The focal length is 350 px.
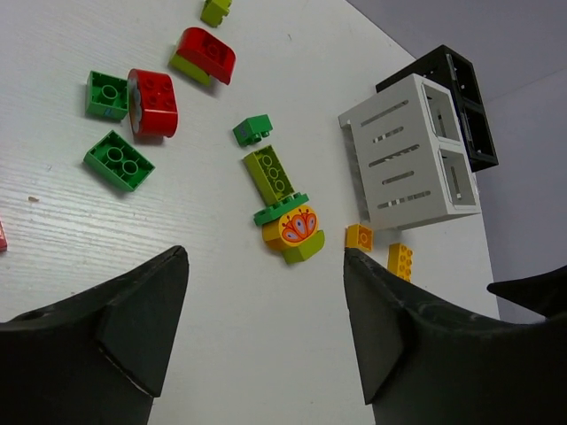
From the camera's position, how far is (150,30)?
36.8 cm

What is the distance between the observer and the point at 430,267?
2.007 feet

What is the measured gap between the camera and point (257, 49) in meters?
0.465

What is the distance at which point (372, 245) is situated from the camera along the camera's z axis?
0.522 metres

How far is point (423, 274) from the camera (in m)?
0.592

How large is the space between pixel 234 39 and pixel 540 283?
50.8 centimetres

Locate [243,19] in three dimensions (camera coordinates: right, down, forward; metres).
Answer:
(-0.045, -0.261, 0.460)

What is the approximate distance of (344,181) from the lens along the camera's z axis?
0.515 m

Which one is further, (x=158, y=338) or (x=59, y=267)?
(x=59, y=267)

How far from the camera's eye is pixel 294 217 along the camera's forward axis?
39.4 centimetres

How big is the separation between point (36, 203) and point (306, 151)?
1.051 ft

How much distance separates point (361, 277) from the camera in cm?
11.4

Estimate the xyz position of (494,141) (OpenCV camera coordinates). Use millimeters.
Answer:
(556, -191, 879)

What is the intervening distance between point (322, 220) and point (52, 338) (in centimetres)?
42.0

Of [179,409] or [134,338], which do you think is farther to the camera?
[179,409]

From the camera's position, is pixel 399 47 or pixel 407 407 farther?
pixel 399 47

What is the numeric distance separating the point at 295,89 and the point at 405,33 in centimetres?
38.3
